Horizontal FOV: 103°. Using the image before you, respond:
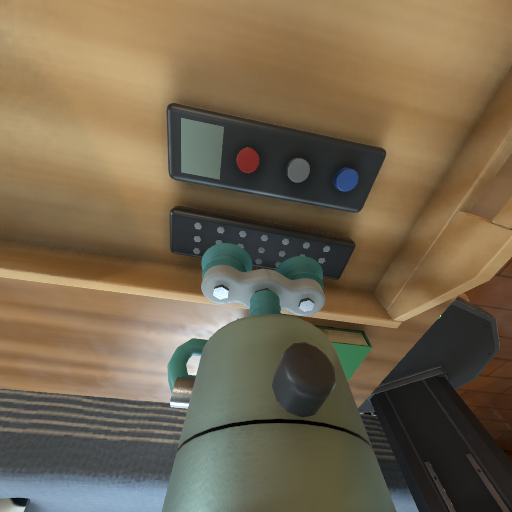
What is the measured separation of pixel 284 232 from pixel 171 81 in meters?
0.119

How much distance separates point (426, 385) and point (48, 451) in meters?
1.102

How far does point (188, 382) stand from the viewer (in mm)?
64

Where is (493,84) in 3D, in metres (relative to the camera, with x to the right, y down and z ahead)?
(0.145, -0.104, 0.123)

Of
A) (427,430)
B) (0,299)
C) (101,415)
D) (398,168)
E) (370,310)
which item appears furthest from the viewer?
(101,415)

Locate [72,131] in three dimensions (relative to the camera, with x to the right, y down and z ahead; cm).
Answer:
(-12.2, -8.3, 13.4)

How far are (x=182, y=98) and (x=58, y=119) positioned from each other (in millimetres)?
83

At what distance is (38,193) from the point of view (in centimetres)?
15.5

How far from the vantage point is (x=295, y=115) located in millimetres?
130

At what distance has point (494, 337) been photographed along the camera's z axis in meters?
0.538

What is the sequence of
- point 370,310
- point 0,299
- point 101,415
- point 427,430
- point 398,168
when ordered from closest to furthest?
1. point 398,168
2. point 370,310
3. point 0,299
4. point 427,430
5. point 101,415

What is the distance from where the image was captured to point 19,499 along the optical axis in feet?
1.945

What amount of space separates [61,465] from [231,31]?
986mm

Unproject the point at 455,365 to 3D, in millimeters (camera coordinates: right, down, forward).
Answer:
(594, 326, 600)

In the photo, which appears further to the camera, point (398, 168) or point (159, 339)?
point (159, 339)

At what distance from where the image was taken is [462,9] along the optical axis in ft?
0.351

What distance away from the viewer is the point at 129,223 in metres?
0.167

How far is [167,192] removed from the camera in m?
0.154

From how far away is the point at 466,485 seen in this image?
43.8 cm

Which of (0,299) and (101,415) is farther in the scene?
(101,415)

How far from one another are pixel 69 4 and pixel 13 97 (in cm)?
6.6

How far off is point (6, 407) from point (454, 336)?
1.337m
